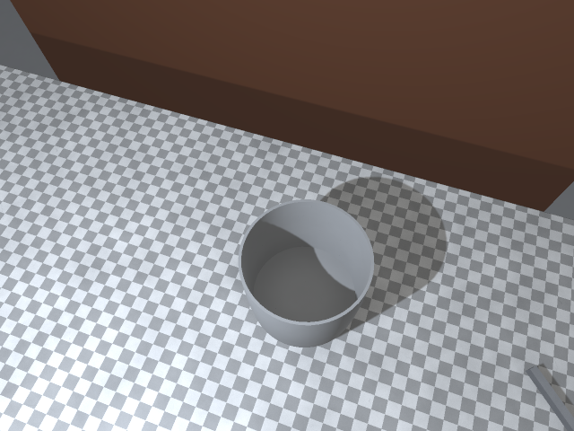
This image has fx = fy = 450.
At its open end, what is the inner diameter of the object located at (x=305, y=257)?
Approx. 12.6 centimetres.

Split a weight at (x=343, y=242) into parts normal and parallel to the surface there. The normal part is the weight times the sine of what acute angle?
Approx. 2 deg.

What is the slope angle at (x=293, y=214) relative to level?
Approx. 90 deg.

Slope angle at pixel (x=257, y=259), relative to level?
Approx. 87 deg.

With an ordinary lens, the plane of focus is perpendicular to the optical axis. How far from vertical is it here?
Approx. 61 deg.

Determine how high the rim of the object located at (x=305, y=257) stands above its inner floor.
Approx. 10.4 centimetres.

